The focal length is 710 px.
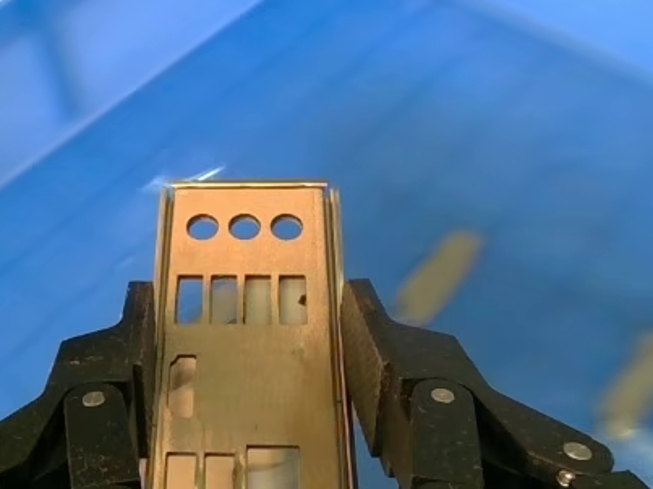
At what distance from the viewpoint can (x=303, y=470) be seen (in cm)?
14.9

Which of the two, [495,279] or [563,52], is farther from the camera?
[563,52]

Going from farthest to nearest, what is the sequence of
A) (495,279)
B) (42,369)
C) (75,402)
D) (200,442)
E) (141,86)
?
(141,86)
(495,279)
(42,369)
(200,442)
(75,402)

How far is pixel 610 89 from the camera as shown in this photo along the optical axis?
1.084ft

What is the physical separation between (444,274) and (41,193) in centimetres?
15.7

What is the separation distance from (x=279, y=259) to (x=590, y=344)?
126 mm

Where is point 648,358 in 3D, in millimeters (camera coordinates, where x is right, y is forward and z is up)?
(104, 250, -38)

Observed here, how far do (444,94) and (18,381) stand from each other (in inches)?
8.39

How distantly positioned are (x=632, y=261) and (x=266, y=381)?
0.17 m

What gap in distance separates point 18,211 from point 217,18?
0.13 metres

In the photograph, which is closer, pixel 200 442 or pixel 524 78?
pixel 200 442

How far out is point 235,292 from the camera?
17.5 cm

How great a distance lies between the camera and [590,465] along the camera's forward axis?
0.11 m

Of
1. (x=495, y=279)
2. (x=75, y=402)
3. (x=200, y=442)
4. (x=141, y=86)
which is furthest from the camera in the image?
(x=141, y=86)

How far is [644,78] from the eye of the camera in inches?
13.22

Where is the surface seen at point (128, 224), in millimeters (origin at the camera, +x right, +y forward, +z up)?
(-75, 262, 8)

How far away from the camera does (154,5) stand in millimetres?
289

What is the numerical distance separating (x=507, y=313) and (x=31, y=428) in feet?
0.61

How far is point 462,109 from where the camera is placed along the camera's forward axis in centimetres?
31.7

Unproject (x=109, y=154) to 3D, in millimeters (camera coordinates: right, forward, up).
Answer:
(-89, 282, 37)

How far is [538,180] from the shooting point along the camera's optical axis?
295 mm

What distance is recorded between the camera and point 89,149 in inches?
11.13

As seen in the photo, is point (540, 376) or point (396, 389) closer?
point (396, 389)
